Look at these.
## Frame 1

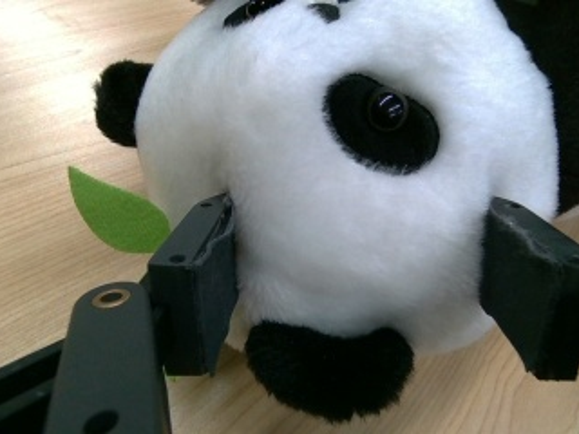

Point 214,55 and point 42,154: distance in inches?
5.2 inches
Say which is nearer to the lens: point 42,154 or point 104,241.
point 104,241
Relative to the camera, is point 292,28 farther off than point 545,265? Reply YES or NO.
YES
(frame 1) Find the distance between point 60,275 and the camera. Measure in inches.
6.0 inches
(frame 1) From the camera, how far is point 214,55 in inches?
3.6 inches
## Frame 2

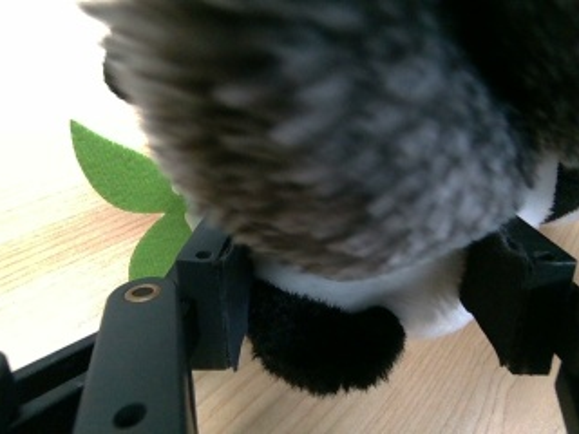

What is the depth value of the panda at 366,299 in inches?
3.4 inches
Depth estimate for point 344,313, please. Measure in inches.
3.4 inches
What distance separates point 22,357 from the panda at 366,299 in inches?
4.2 inches
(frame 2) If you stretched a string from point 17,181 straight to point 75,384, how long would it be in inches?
4.8 inches
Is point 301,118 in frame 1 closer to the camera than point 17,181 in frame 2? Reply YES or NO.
YES
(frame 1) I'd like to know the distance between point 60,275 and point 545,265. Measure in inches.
6.2 inches
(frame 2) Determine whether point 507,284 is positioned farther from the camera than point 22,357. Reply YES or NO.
NO
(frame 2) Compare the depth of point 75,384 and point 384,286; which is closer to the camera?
point 75,384
